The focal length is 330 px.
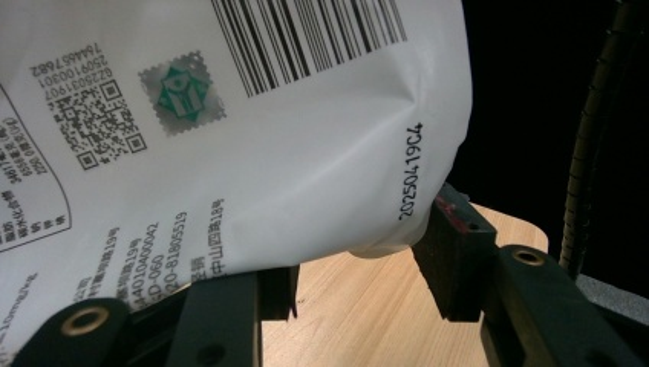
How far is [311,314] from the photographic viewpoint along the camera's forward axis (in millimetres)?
230

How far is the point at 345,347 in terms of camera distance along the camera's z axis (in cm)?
20.9

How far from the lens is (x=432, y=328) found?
0.23m

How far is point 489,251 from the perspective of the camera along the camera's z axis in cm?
7.3

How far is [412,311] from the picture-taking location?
0.24 metres

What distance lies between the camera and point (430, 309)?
0.787ft

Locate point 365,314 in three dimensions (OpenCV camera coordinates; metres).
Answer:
(0.028, 0.091, 0.233)

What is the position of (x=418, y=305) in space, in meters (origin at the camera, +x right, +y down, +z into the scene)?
(0.069, 0.089, 0.243)

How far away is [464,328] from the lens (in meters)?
0.23

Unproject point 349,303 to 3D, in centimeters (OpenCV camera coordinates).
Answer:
(1.8, 8.7, 24.0)

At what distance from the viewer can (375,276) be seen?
265 mm

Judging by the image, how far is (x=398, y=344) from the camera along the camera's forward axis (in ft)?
0.70
